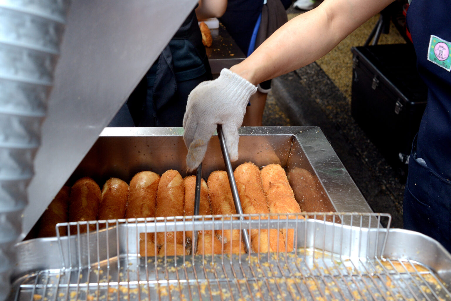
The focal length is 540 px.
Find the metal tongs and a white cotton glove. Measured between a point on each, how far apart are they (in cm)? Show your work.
Metal tongs: at (231, 187), depth ≈ 87.7 cm
White cotton glove: at (214, 113), depth ≈ 95.0 cm
Difference across the image ≈ 12.7 cm
Depth difference = 95.0 - 87.7 = 7.3 cm
Distance = sqrt(difference across the image^2 + depth difference^2) = sqrt(12.7^2 + 7.3^2) = 14.6 cm
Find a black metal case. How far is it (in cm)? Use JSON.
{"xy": [388, 97], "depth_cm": 175.3}
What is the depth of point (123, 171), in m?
1.110
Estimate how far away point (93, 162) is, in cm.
108.3
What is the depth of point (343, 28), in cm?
104.0
